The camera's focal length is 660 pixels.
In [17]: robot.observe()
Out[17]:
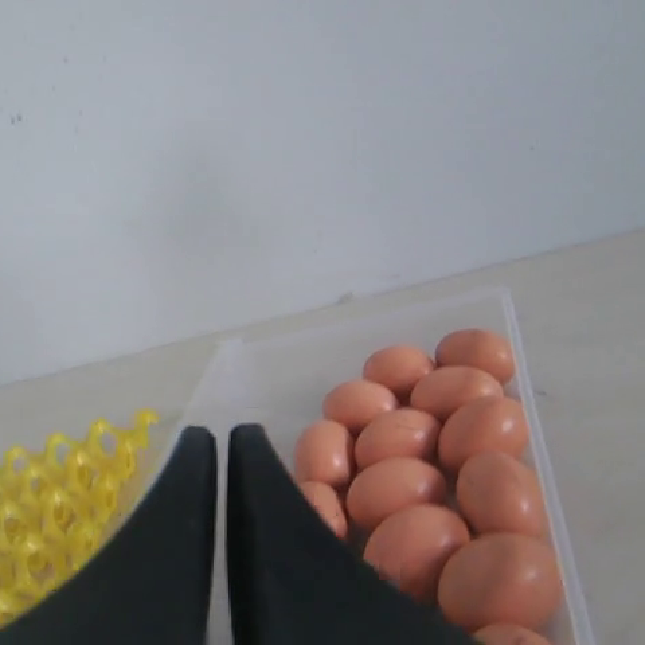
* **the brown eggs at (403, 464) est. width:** 0.031 metres
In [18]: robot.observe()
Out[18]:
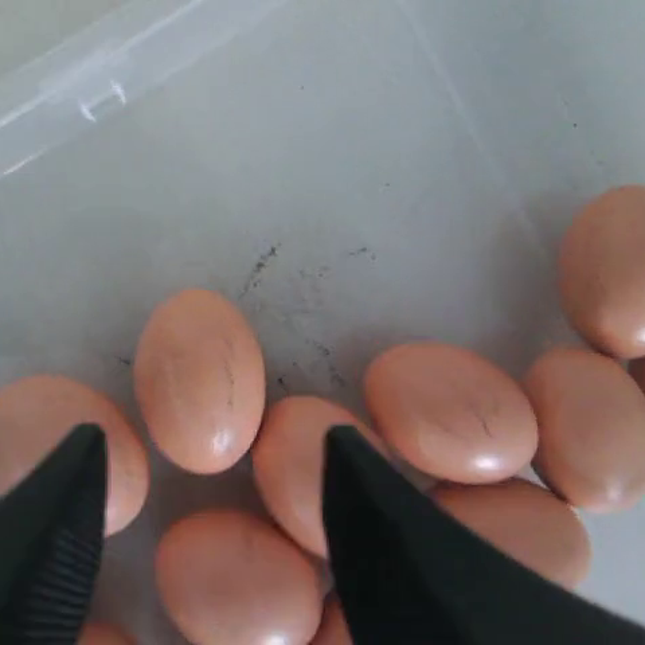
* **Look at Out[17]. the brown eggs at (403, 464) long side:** 0.059 metres
